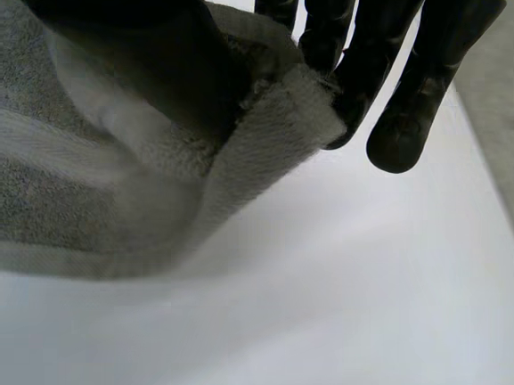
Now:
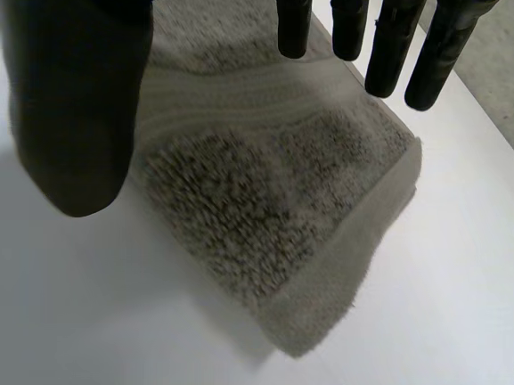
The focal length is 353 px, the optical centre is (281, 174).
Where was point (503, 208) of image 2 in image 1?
[470, 318]
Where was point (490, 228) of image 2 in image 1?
[440, 330]
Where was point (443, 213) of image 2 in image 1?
[394, 307]
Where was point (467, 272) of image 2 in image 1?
[393, 354]
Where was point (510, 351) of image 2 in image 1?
out of view
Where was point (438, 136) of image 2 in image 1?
[428, 246]
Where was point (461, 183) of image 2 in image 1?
[431, 288]
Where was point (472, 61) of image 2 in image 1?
[511, 180]
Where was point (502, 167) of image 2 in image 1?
[496, 284]
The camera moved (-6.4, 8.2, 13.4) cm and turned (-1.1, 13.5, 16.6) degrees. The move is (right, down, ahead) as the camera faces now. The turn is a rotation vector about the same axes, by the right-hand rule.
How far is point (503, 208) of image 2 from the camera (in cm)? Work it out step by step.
Same point in image 1: (470, 318)
Lens distortion: small
Corrected for the turn = (470, 318) rotated by (1.1, -13.5, -16.6) degrees = (401, 254)
Shift in x = 401 − 503 = -102 px
Pixels from centre = 401 − 281 = 120 px
Depth = (focal length × move right − pixels from centre × move ahead) ÷ shift = (353 × (-6.4) − 120 × 13.4) ÷ (-102) = (-2259.2 − 1608) ÷ (-102) = -3867.2 ÷ (-102) = 37.9 cm
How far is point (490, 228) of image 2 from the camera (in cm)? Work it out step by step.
Same point in image 1: (440, 330)
Lens distortion: small
Corrected for the turn = (440, 330) rotated by (1.1, -13.5, -16.6) degrees = (381, 274)
Shift in x = 381 − 490 = -109 px
Pixels from centre = 381 − 281 = 100 px
Depth = (focal length × move right − pixels from centre × move ahead) ÷ shift = (353 × (-6.4) − 100 × 13.4) ÷ (-109) = (-2259.2 − 1340) ÷ (-109) = -3599.2 ÷ (-109) = 33.0 cm
